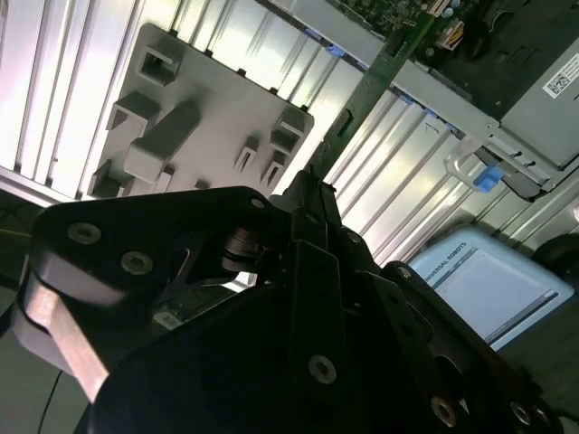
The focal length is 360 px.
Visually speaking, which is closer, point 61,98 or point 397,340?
point 397,340

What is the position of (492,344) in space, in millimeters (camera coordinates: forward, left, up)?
(581, -335, -214)

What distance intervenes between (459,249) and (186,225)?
1.486 ft

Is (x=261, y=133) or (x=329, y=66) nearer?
(x=329, y=66)

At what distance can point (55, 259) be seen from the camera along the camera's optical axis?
2.64 inches

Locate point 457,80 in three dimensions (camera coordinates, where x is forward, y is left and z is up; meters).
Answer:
(0.317, -0.151, 0.119)

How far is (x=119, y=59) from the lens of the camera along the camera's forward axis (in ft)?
1.266

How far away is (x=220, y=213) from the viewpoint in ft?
0.334

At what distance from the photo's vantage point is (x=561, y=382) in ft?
6.651

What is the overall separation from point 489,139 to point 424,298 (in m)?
0.185

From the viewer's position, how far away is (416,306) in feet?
0.367

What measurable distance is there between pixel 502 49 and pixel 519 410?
0.290 meters

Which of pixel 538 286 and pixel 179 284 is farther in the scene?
pixel 538 286

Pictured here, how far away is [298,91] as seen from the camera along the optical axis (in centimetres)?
39.9

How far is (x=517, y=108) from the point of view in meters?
0.239

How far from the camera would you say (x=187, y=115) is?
397mm

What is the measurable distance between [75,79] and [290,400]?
0.452 meters

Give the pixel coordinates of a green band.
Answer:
(362, 95)
